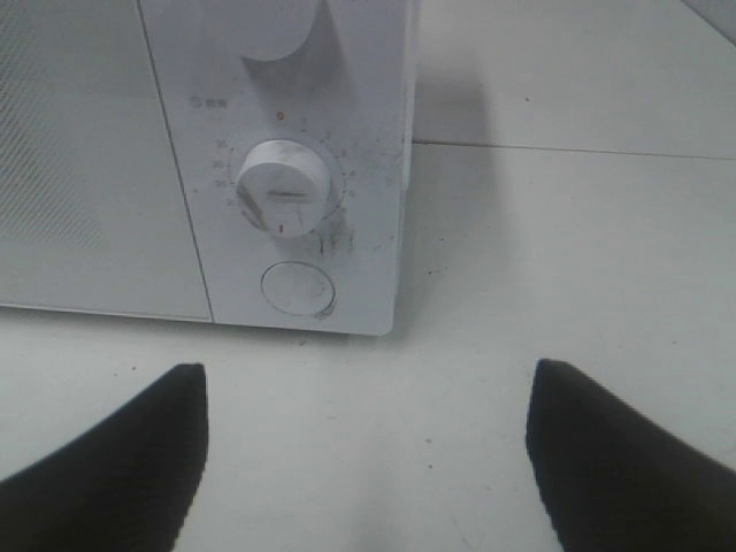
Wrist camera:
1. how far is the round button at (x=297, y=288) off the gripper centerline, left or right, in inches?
Left: 1.2 in
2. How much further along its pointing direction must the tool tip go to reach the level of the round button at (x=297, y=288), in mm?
Approximately 153 mm
